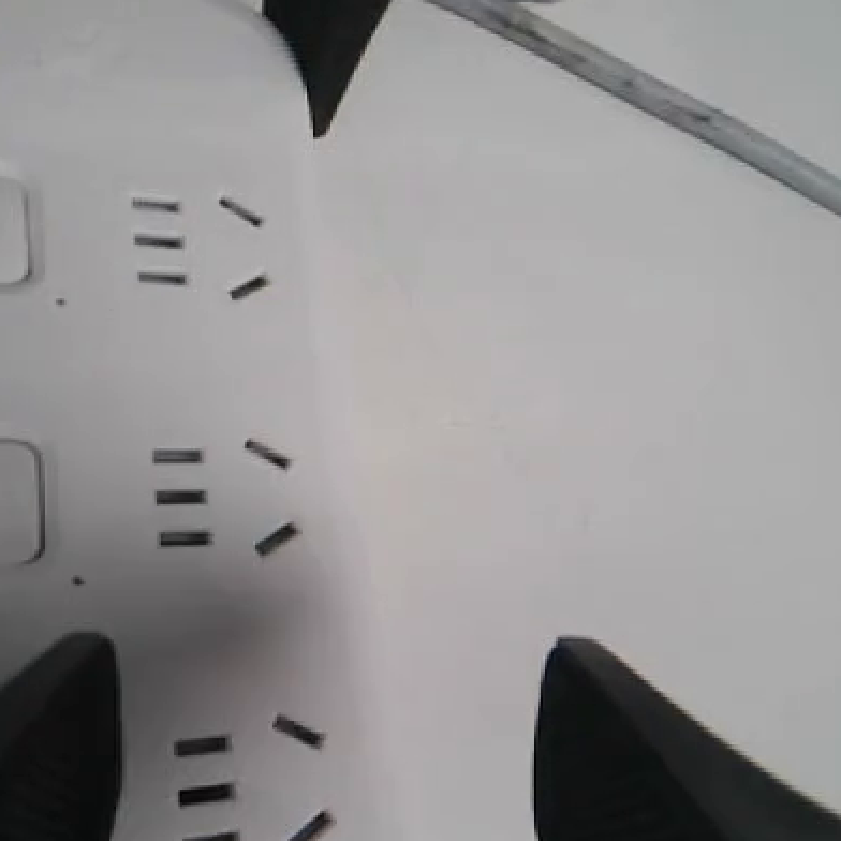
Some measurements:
Forward gap along the gripper's pointing direction between gripper tips and the power strip? In m, please.

~0.046 meters

What lateral correction lines the TCP up with the power strip? In m, please.

Left 0.033 meters

Along the gripper frame's vertical axis, how far is the power strip from where the gripper points? In m, please.

Up 0.023 meters

